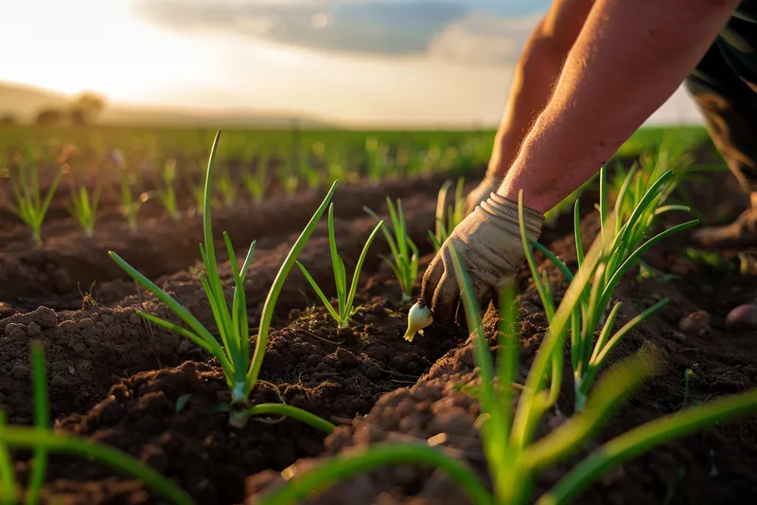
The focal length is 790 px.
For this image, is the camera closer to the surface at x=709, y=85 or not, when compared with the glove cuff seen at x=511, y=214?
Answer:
no
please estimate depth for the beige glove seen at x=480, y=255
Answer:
0.953 metres
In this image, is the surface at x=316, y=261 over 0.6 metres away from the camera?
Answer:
yes
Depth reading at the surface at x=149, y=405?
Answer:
0.794 metres
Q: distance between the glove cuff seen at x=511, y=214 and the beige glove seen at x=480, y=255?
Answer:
0.061 metres
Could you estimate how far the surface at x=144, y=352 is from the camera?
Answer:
1.025 metres
